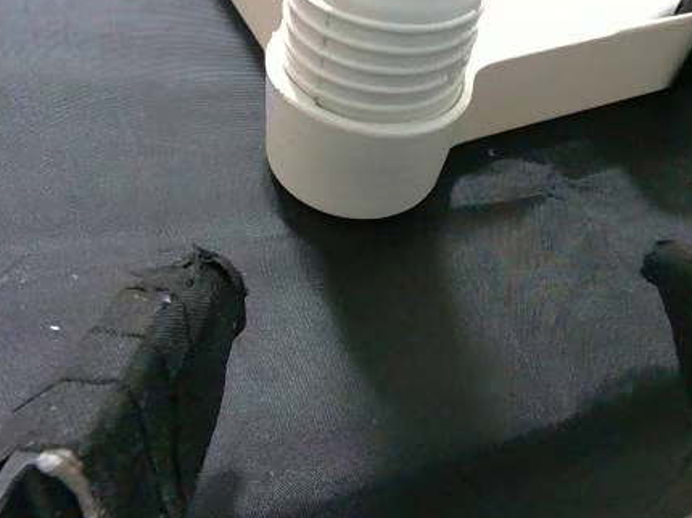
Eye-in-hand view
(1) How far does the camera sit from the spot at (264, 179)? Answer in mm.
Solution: 190
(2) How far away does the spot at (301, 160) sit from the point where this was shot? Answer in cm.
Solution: 17.6
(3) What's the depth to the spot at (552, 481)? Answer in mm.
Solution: 166
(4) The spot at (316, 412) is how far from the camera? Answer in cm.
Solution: 15.0
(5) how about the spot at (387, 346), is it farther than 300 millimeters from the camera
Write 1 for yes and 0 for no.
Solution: 0
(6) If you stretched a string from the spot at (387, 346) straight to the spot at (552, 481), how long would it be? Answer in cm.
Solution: 5.6
